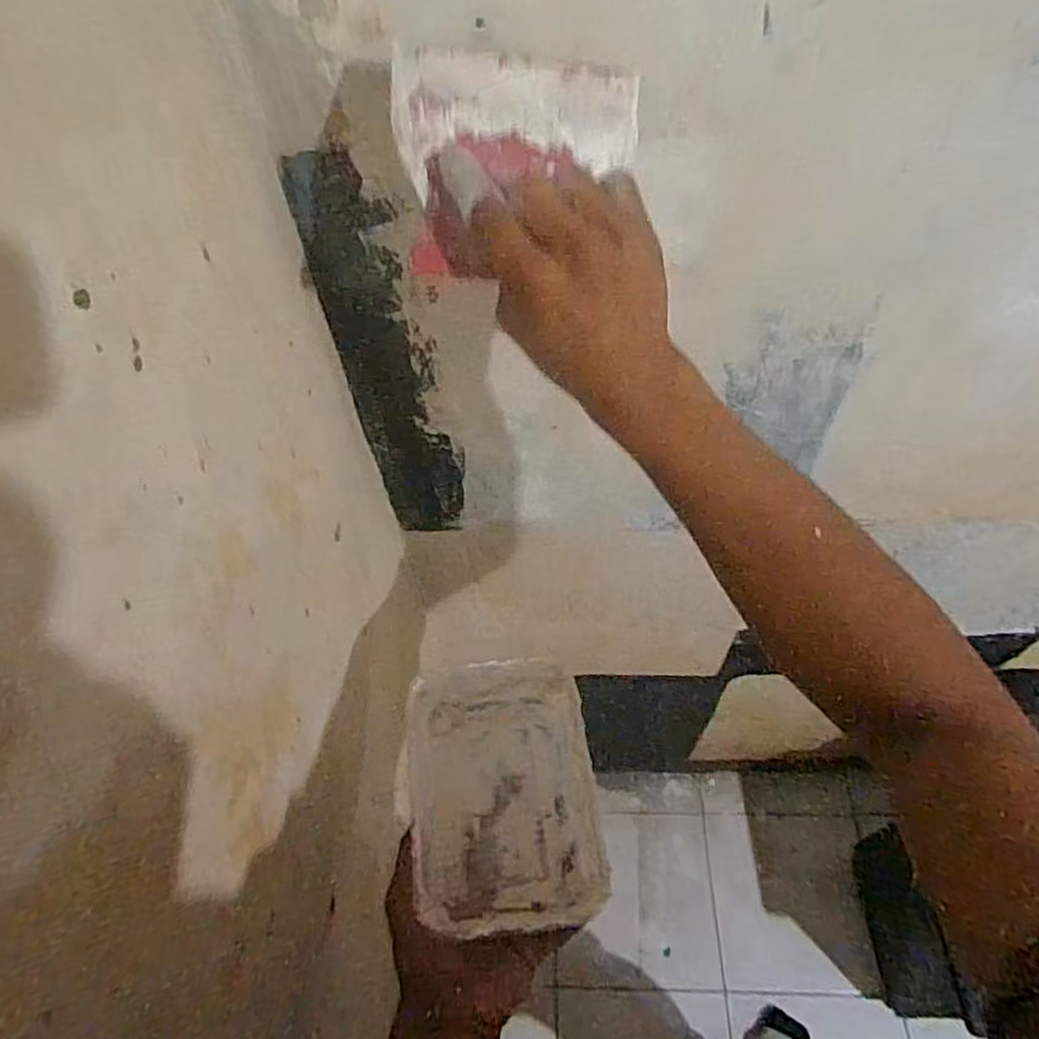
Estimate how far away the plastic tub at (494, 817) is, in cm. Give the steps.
Edges: (506, 662), (506, 933)
Physical size ≈ 18.4 cm
Apparent size = 933 - 662 = 271 px
Focal length ≈ 700 px
Distance from the camera = focal length * physical size / apparent size = 700 * 18.4 / 271 = 47.5 cm
